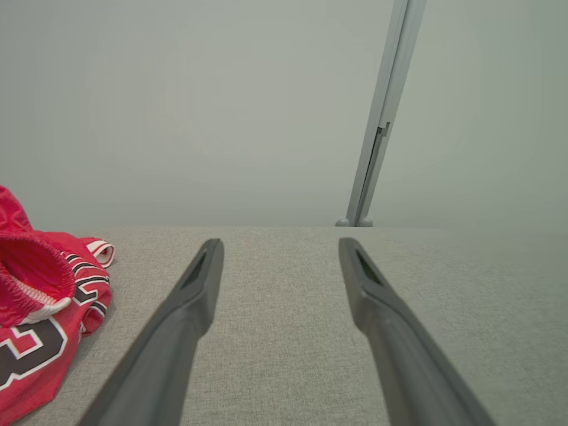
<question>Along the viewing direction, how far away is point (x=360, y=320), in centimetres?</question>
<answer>8.0 cm.</answer>
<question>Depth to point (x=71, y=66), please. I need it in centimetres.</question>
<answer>55.9 cm.</answer>
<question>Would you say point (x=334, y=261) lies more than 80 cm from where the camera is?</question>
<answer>No.</answer>
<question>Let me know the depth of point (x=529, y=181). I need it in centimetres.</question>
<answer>83.6 cm.</answer>
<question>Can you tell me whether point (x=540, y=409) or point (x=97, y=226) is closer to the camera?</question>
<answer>Point (x=540, y=409).</answer>
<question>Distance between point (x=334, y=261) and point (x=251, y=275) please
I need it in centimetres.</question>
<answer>11.3 cm.</answer>
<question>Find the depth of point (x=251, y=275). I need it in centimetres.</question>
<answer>33.9 cm.</answer>
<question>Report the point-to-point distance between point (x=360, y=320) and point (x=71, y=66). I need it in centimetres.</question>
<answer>71.5 cm.</answer>
